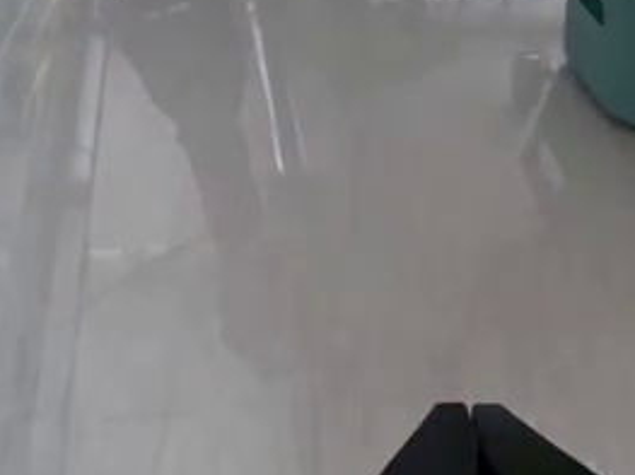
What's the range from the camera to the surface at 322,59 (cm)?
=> 38.8
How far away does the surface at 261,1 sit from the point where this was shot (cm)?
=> 43.7
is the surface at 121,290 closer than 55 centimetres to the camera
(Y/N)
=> Y
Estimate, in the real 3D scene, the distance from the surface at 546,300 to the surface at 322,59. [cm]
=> 18.3
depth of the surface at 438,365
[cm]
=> 23.8
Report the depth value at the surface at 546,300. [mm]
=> 261
